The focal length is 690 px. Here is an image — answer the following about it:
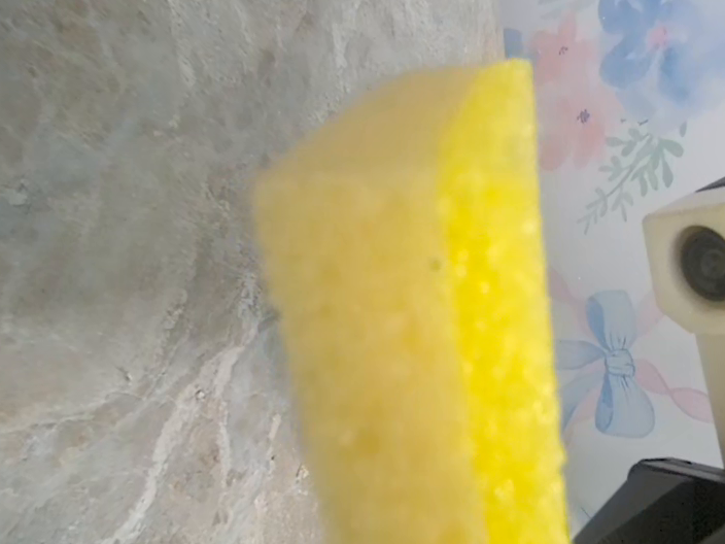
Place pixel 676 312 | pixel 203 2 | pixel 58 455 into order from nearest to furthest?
pixel 676 312 < pixel 58 455 < pixel 203 2

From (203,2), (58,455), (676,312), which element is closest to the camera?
(676,312)

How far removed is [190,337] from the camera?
0.272 m

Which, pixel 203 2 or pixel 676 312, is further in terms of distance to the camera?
pixel 203 2

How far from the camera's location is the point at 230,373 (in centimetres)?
28.9

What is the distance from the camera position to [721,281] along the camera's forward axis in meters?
0.152

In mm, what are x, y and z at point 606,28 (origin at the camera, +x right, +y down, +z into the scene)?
(247, -229, 660)

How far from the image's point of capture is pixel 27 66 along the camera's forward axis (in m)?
0.224

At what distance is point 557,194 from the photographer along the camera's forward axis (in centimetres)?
69.7

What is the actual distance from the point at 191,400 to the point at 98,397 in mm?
40

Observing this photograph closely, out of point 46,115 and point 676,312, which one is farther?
point 46,115

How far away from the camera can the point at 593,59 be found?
0.669 meters

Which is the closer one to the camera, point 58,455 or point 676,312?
point 676,312

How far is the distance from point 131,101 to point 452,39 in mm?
323

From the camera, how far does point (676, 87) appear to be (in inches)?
24.81

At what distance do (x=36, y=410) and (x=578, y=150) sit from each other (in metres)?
0.581

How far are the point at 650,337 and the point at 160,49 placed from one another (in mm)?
549

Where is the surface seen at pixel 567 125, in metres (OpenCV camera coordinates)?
(0.215, -0.141, 0.686)

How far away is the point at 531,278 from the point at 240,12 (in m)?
0.268

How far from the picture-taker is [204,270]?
0.281 m

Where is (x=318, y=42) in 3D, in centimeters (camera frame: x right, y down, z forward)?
(-1.9, -10.9, 36.1)

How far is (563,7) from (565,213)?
0.198m

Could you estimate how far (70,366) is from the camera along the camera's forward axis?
0.230 meters
